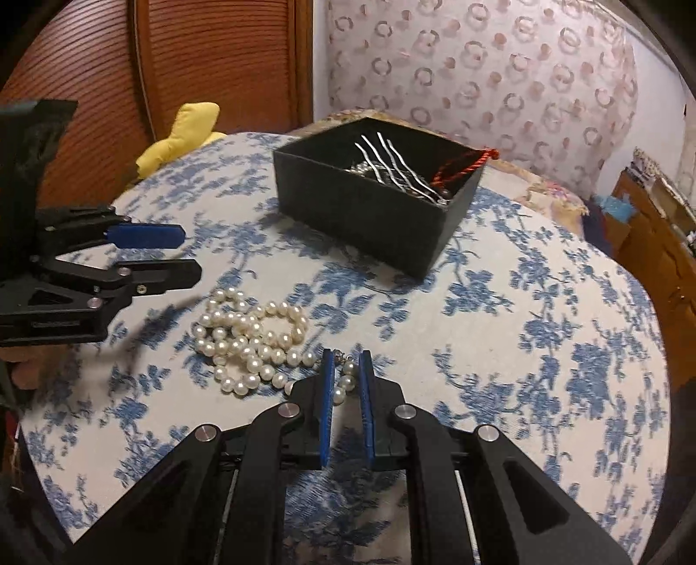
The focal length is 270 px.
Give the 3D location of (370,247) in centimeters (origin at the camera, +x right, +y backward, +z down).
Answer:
(1.6, -17.5, -3.0)

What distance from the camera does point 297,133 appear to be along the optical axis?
3.229 feet

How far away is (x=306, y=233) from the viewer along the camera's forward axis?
0.642 feet

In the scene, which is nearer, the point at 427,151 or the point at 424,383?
the point at 424,383

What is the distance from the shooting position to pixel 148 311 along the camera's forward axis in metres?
0.15

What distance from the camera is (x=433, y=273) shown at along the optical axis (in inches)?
6.87

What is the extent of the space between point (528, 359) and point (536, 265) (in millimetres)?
97

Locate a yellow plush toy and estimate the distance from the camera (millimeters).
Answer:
(182, 134), 437 millimeters

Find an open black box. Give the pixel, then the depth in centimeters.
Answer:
(360, 217), 16.2 centimeters

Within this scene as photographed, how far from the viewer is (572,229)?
0.72m

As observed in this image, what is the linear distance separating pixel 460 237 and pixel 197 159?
0.36m

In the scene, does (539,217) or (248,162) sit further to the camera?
(248,162)

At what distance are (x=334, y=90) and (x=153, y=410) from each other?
2367mm

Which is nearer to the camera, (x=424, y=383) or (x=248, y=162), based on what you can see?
(x=424, y=383)

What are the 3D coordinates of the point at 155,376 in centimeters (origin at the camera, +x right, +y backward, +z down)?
(-11.1, -12.0, 4.8)

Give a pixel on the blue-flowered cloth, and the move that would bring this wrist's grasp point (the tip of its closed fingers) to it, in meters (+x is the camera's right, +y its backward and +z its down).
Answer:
(521,330), offset (0.113, -0.017, -0.012)

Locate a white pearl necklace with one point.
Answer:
(252,339)

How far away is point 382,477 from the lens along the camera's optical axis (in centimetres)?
9.8

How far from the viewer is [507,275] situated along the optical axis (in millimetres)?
177

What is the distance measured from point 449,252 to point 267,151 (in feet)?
0.85

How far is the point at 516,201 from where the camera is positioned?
0.80 meters
